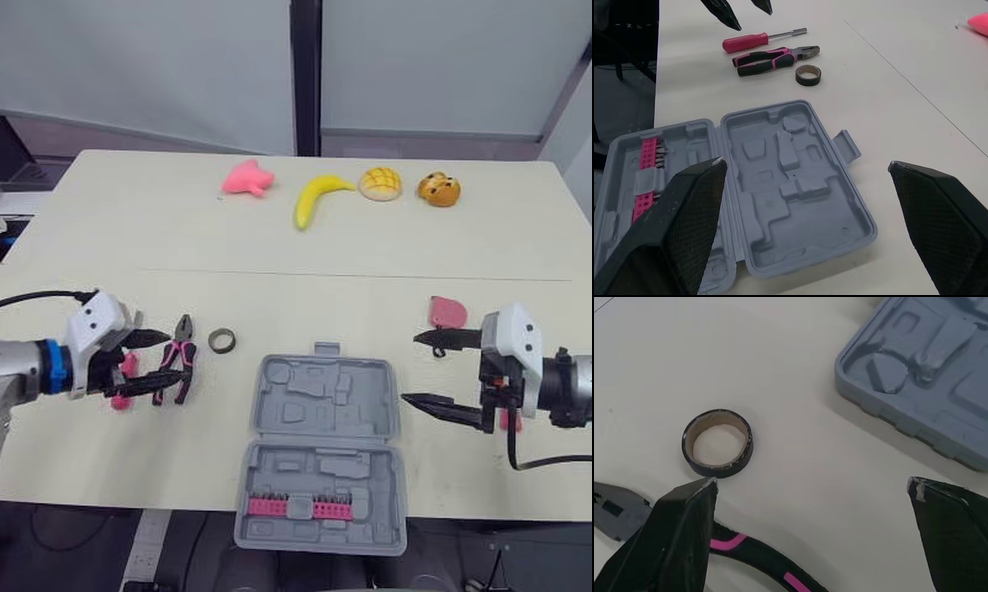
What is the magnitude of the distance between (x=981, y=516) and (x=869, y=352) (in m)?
0.17

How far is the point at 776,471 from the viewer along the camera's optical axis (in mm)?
203

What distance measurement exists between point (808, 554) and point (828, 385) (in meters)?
0.11

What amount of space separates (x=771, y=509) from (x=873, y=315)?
5.69 inches

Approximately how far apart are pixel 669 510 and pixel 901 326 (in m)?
0.22

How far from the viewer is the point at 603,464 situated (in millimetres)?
203

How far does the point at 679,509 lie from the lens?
73 mm

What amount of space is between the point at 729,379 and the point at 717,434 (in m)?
0.04

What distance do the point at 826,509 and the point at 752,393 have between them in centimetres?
9.2

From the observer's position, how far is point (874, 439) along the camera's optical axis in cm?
21.2

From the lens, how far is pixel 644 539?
0.07 meters

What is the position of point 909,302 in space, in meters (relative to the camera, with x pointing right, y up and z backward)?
(0.088, 0.105, -0.254)

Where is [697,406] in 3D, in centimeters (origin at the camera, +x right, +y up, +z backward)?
(-6.1, 2.5, -22.3)

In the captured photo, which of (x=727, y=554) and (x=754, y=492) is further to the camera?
(x=754, y=492)

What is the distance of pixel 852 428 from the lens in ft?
0.71

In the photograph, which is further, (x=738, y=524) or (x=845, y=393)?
(x=845, y=393)

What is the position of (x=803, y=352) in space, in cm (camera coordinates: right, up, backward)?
(0.9, 6.5, -24.3)

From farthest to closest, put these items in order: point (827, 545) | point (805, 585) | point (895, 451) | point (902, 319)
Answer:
1. point (902, 319)
2. point (895, 451)
3. point (827, 545)
4. point (805, 585)

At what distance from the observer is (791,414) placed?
0.721 ft

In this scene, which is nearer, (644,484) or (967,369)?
(644,484)

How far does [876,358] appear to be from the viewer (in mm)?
225

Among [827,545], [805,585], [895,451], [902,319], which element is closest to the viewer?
[805,585]

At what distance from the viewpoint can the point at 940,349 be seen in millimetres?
222
